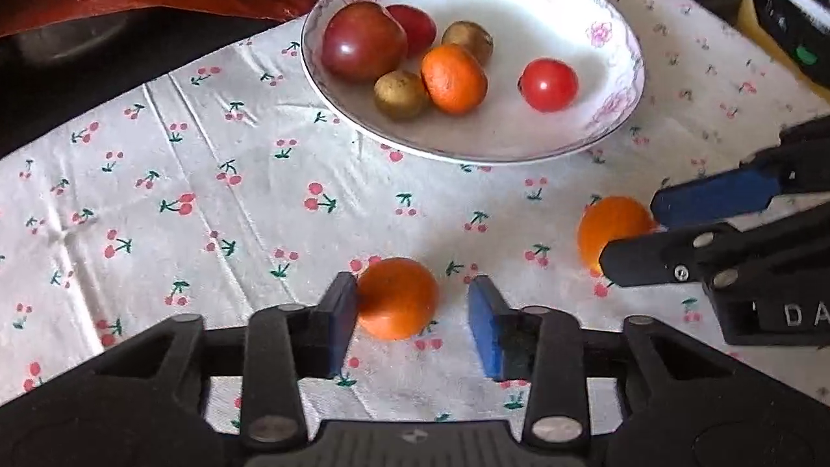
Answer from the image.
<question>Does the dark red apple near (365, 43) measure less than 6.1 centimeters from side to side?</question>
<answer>Yes.</answer>
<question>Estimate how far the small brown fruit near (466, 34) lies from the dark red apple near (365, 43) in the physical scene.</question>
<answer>About 6.0 centimeters.</answer>
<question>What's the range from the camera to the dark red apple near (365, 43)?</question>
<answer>About 22.1 centimeters.</answer>
